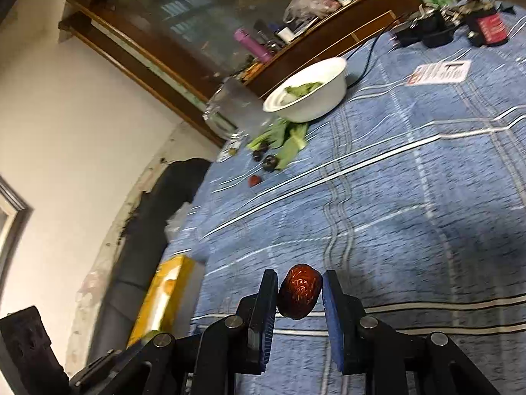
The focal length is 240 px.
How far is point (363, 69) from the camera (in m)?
0.340
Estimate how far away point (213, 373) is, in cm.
5.3
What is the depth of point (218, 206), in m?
0.427
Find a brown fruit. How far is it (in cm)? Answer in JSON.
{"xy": [299, 290], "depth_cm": 11.2}
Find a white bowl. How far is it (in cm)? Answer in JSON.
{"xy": [327, 94], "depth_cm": 29.6}
